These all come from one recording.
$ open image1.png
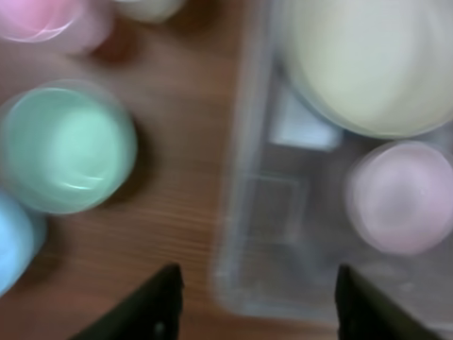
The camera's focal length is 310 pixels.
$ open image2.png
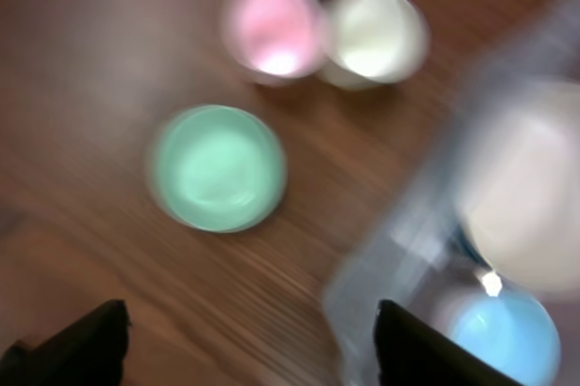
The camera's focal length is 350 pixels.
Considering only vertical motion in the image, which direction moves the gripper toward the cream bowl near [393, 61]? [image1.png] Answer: up
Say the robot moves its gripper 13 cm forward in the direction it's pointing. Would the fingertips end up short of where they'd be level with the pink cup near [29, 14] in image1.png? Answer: yes
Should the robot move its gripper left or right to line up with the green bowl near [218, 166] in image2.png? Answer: left
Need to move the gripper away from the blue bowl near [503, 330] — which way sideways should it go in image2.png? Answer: left
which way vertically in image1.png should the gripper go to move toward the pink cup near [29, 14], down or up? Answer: up
